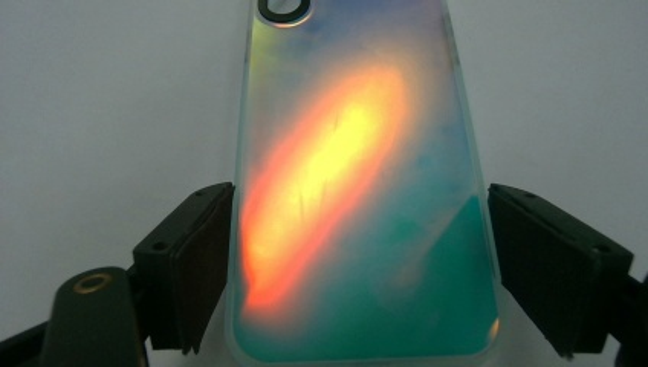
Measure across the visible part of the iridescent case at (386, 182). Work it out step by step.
Real size ≈ 6.7 cm
Endpoints: (236, 182), (480, 182)
Size in the image = 480 - 236 = 244 px
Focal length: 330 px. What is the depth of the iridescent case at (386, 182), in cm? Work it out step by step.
Depth = focal length * real size / size in the image = 330 * 6.7 / 244 = 9.1 cm
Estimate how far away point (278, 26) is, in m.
0.113
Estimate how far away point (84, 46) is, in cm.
13.3
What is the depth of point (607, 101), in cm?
12.7
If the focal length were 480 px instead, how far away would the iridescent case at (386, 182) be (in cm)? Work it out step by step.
Depth = focal length * real size / size in the image = 480 * 6.7 / 244 = 13.2 cm
